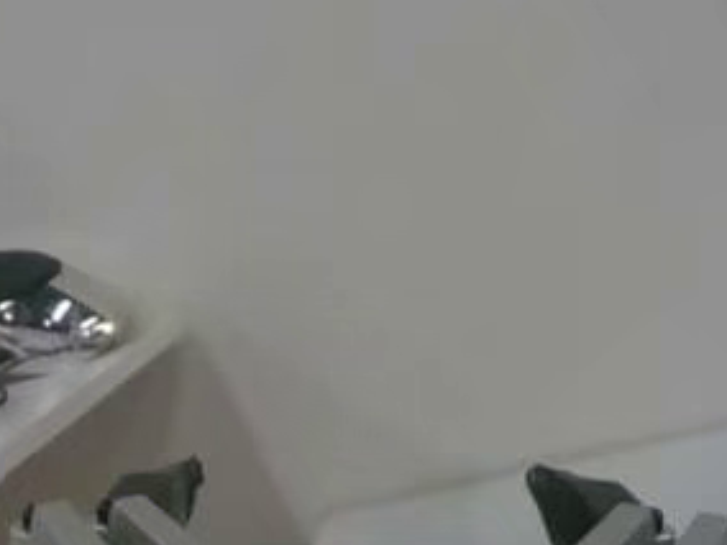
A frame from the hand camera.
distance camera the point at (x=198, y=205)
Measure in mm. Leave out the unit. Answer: 712
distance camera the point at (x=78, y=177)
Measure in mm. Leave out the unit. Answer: 724
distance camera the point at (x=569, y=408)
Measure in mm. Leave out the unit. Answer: 696
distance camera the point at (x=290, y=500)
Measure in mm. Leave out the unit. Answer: 751
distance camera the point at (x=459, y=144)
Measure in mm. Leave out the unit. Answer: 670
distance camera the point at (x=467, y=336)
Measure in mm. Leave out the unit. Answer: 699
